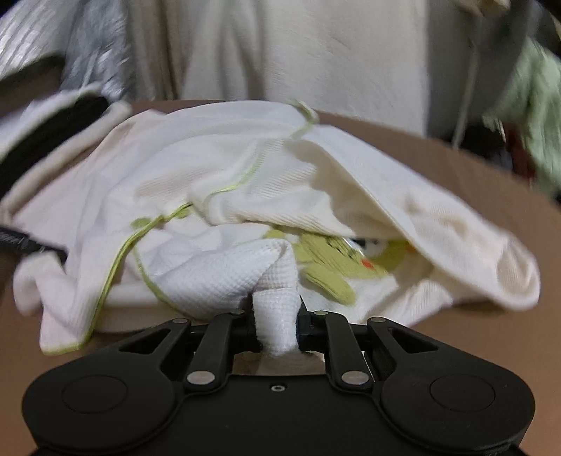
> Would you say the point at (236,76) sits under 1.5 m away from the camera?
Yes.
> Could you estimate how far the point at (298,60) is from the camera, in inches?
The point at (298,60) is at a depth of 20.2 in.
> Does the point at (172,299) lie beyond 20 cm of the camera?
No.
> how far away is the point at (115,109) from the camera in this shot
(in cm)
The distance from the camera to the point at (115,109) is 43.9 cm.
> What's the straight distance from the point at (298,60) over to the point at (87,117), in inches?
Straight-line distance, the point at (298,60) to the point at (87,117): 19.6 in.
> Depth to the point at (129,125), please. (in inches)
Seen from the camera, the point at (129,125) lies at a depth of 13.5 in.
